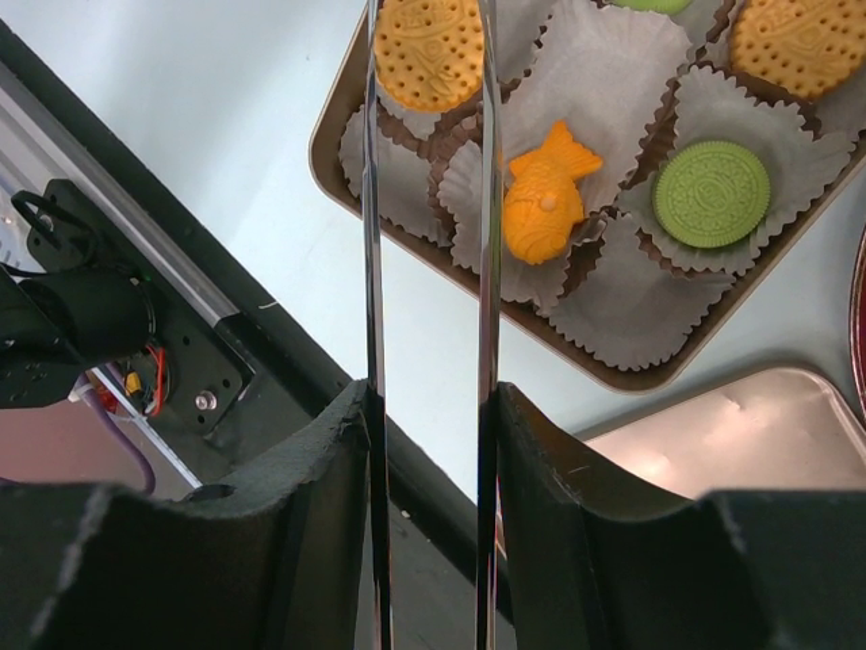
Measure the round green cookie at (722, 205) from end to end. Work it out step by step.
Real span: about 4.4 cm
Edges: (674, 156), (750, 233)
Apparent span = sqrt((750 - 674)^2 + (233 - 156)^2) = 108 px
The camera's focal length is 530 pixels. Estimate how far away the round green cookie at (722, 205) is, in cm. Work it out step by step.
Depth = focal length * real span / apparent span = 530 * 4.4 / 108 = 21.6 cm
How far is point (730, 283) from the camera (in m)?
0.22
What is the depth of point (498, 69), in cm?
23.1
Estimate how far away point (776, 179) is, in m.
0.21
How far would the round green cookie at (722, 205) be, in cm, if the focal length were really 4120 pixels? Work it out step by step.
Depth = focal length * real span / apparent span = 4120 * 4.4 / 108 = 167.9 cm
